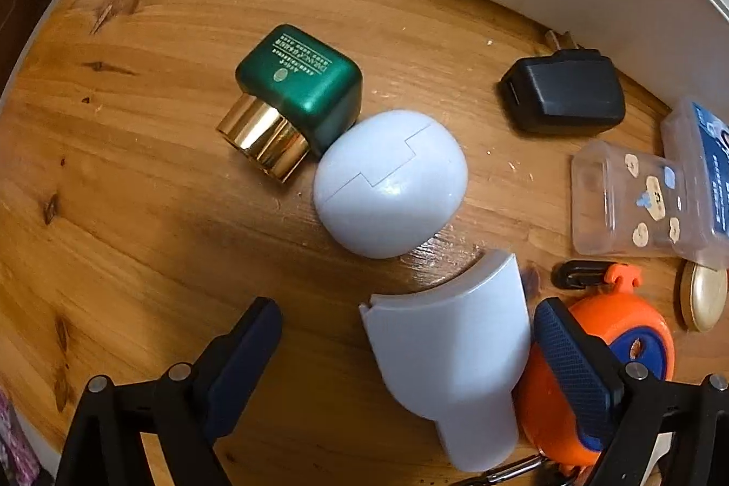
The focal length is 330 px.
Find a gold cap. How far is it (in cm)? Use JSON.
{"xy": [266, 136], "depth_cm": 9.1}
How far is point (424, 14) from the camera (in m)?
0.14
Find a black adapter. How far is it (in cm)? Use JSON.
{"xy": [563, 97], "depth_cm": 11.9}
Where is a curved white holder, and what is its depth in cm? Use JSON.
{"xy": [452, 352], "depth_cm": 9.7}
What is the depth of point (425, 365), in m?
0.10
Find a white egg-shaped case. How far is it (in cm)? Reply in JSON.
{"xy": [390, 184], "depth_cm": 10.3}
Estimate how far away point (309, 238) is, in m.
0.12
